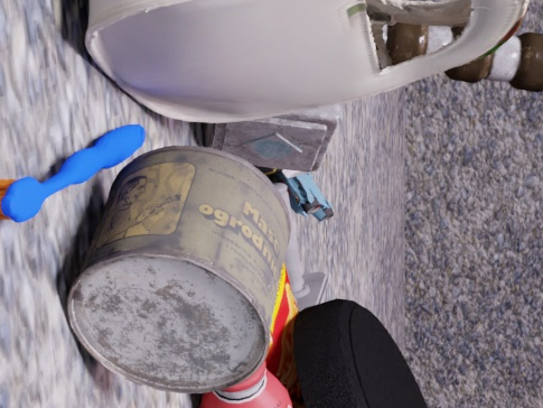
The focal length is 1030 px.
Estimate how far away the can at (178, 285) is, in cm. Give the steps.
Opposite edges: (178, 145), (178, 393)
True span ~ 11.3 cm
Span in the image = 393 - 145 = 248 px
Distance from the camera = focal length * true span / span in the image = 1030 * 11.3 / 248 = 46.9 cm
